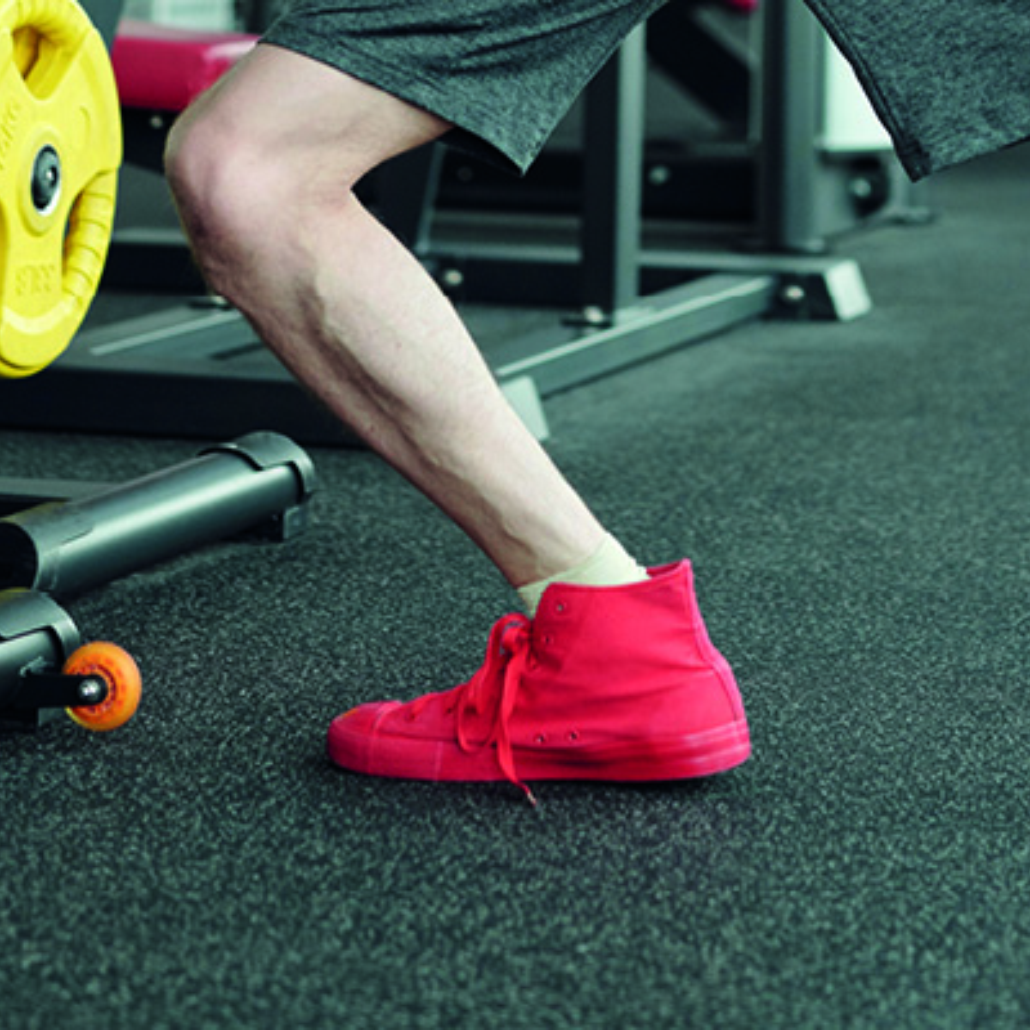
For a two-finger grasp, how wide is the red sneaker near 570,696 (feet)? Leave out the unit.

0.4

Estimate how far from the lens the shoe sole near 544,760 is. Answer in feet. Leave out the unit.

7.1

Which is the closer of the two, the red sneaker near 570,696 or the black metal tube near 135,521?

red sneaker

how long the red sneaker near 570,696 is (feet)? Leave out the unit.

0.9

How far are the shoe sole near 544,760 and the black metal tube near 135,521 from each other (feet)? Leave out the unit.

1.8

